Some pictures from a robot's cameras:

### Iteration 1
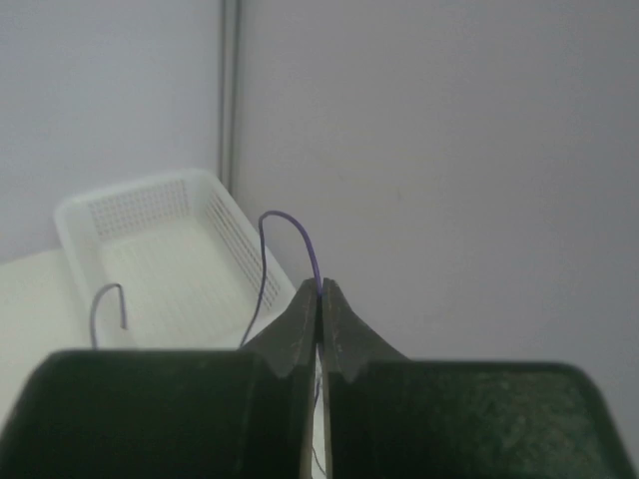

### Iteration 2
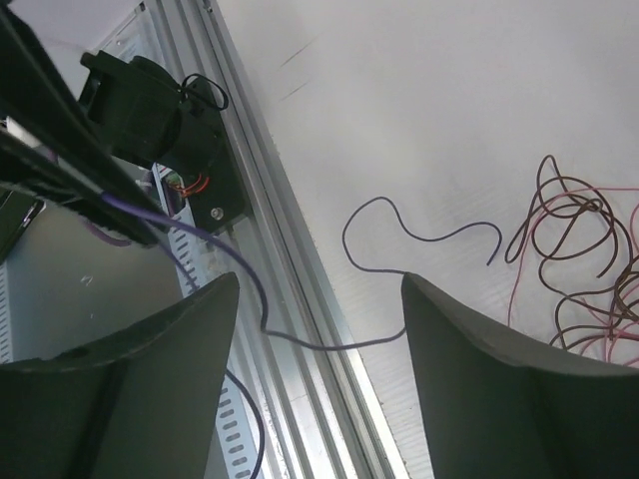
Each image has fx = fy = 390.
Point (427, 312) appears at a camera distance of 117 millimetres.
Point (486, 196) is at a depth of 310 millimetres.
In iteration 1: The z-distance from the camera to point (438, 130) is 365 millimetres.
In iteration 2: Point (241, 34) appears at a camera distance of 463 millimetres.
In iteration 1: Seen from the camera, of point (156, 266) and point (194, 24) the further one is point (156, 266).
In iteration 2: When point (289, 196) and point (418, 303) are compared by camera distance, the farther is point (289, 196).
